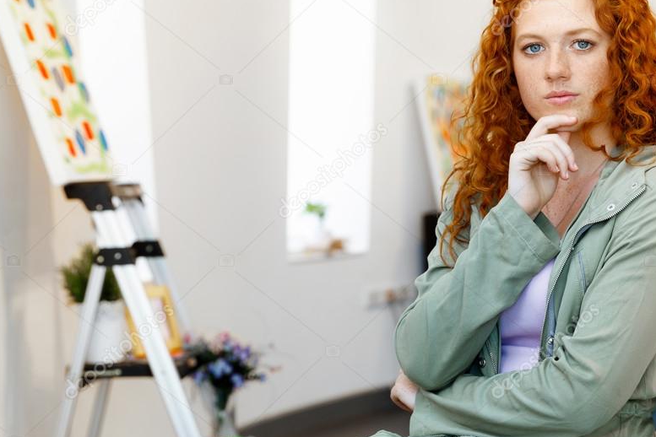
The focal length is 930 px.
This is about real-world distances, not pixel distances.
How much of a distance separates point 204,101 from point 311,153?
3.84 ft

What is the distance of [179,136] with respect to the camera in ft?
12.2

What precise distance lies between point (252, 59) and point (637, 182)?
2.98 meters

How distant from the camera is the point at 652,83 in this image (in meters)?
1.50

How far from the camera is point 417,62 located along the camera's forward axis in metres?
5.24

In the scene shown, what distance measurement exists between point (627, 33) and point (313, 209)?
3.39 metres

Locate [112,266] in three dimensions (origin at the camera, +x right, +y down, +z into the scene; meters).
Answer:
(-0.58, 0.13, 2.47)

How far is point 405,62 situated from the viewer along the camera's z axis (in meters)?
5.17

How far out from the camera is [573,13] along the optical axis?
1.50 meters

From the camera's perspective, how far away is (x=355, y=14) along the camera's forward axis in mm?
4926

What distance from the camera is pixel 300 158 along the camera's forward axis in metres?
4.96

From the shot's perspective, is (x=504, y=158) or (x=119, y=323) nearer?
(x=504, y=158)

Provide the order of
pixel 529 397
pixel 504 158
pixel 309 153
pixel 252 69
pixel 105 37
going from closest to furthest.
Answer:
pixel 529 397, pixel 504 158, pixel 105 37, pixel 252 69, pixel 309 153

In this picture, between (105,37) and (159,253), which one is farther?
(105,37)

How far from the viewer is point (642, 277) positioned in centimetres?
132

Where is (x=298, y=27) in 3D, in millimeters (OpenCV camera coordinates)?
(-155, -998, 4858)

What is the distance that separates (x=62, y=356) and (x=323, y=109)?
2.36 meters

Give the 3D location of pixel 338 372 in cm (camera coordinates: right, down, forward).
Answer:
(6, 80, 485)

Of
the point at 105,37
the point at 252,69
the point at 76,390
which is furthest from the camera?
the point at 252,69

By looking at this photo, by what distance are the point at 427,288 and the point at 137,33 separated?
7.51 feet

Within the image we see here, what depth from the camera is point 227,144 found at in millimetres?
4031

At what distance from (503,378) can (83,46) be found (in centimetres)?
251

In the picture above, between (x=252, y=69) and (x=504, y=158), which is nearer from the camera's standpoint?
(x=504, y=158)
